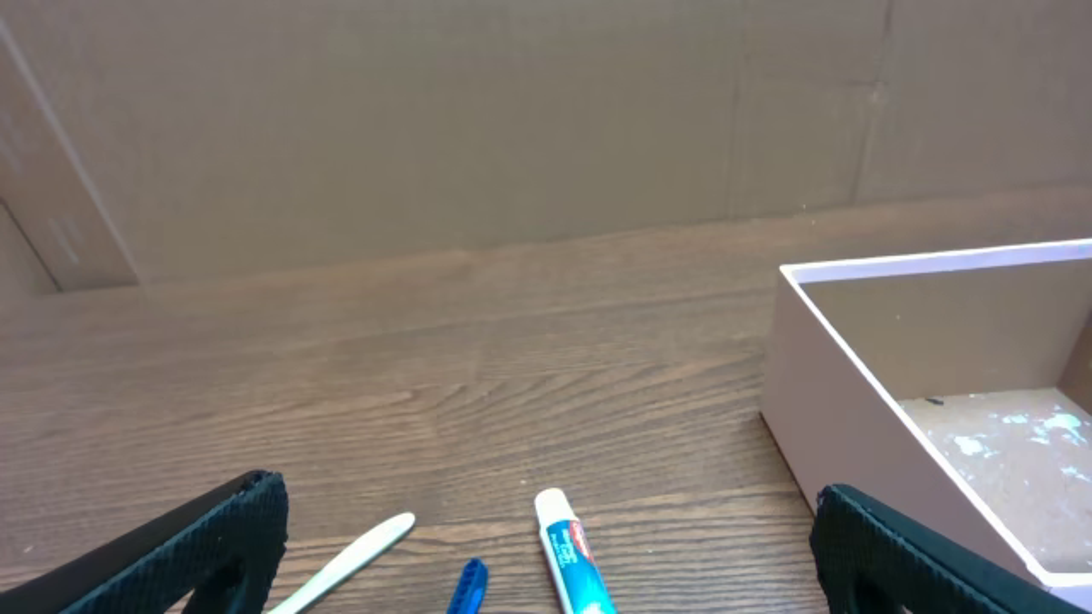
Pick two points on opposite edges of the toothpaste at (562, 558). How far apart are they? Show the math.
Real span ≈ 1.9 cm
Edges: (549, 564), (588, 548)
Span in the image = √((588 - 549)² + (564 - 548)²) = 42 px
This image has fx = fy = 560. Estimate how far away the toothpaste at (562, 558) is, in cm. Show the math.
Depth = focal length · real span / span in the image = 560 · 1.9 / 42 = 25.3 cm
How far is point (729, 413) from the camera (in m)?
0.350
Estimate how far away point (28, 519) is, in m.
0.329
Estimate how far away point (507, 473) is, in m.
0.325
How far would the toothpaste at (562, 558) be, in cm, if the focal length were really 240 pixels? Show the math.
Depth = focal length · real span / span in the image = 240 · 1.9 / 42 = 10.9 cm
